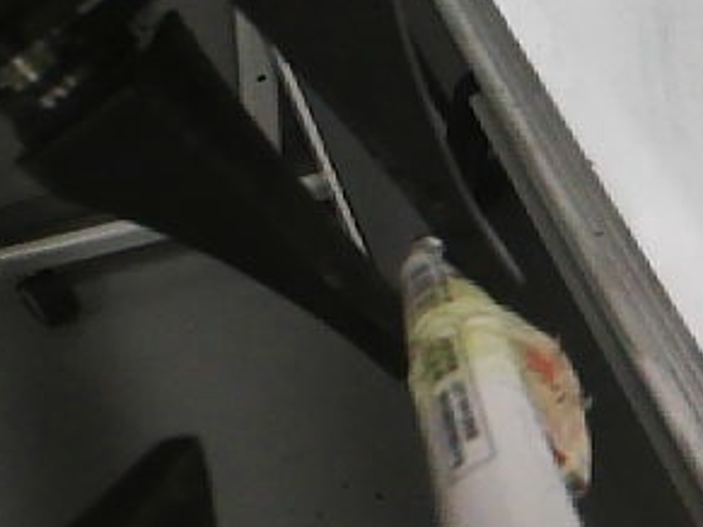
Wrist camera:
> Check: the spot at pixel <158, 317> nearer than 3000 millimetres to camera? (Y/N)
Y
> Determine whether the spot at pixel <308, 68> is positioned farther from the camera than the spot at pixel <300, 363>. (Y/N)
N
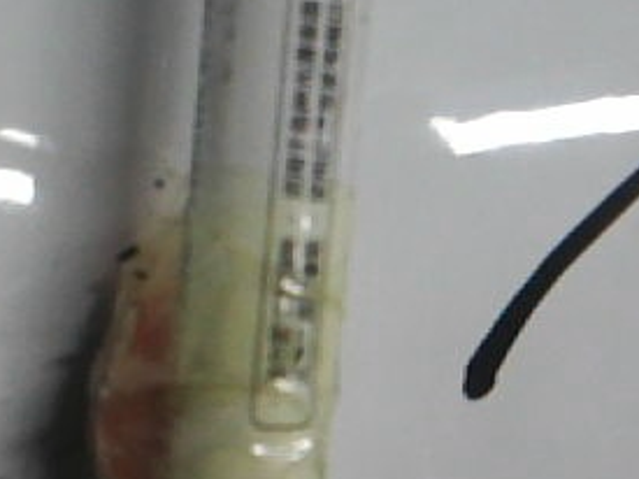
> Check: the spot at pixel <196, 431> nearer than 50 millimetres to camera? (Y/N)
N
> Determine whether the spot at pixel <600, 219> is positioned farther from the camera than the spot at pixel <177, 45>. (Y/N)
Y
